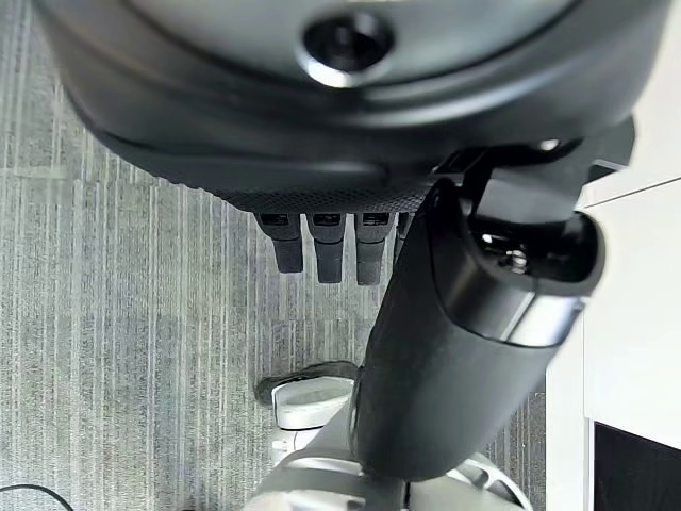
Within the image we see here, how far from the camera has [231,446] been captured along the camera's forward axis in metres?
0.560

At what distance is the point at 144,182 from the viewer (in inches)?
21.19

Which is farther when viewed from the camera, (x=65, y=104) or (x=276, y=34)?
(x=65, y=104)

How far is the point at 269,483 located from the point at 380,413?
1.87 inches

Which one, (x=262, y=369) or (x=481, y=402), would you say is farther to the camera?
(x=262, y=369)

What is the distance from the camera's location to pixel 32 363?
50.7 centimetres

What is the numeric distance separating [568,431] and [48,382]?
937mm

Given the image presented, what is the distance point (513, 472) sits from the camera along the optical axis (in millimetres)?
658

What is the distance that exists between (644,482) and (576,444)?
12.7cm

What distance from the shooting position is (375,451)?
80mm

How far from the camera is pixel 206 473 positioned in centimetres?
55.3

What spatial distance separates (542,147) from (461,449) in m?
0.063

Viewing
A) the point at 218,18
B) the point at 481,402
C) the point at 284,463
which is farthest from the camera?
the point at 284,463

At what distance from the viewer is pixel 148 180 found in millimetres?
539

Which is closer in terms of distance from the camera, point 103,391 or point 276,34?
point 276,34

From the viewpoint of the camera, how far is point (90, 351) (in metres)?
0.523

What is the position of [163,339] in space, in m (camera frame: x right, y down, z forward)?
(-0.321, 0.118, 0.541)

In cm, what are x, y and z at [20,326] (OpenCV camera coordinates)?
(-53.0, 9.1, 50.5)

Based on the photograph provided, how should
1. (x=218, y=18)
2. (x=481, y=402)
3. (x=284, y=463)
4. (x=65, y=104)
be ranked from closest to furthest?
(x=218, y=18) → (x=481, y=402) → (x=284, y=463) → (x=65, y=104)

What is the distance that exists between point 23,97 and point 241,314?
494mm

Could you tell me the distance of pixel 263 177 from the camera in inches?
2.48

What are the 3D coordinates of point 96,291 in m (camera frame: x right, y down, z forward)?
(-0.421, 0.036, 0.525)

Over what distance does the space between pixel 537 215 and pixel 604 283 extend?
0.658m
